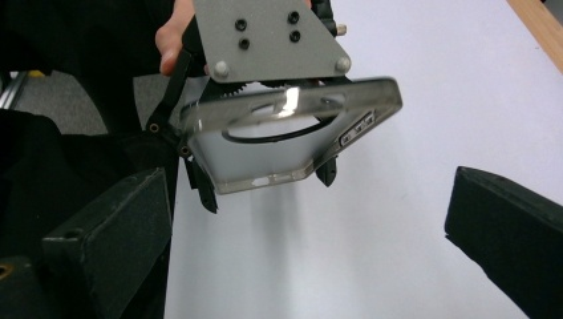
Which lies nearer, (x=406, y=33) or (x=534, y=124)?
(x=534, y=124)

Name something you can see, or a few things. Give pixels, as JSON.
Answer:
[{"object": "case", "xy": [292, 142]}]

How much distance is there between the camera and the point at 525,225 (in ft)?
0.216

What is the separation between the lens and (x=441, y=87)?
371 mm

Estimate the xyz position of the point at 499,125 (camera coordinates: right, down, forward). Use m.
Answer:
(0.264, -0.040, 0.345)

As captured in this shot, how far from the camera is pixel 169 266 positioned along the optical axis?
0.803 ft

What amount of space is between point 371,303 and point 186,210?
18.2cm

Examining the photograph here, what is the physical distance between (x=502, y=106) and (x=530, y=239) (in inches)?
14.93

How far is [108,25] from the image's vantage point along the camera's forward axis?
0.842 feet

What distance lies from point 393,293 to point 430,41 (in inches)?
13.84

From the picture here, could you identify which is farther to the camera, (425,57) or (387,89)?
(425,57)

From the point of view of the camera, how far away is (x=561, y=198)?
299mm

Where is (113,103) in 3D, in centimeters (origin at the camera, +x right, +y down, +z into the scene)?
(-27.6, -9.3, 47.4)

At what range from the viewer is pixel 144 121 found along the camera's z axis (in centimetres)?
107.1

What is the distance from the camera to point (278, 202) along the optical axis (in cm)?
28.1

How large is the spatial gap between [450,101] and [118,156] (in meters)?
0.458

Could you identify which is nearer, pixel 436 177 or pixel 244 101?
pixel 244 101

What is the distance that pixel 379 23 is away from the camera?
429 mm
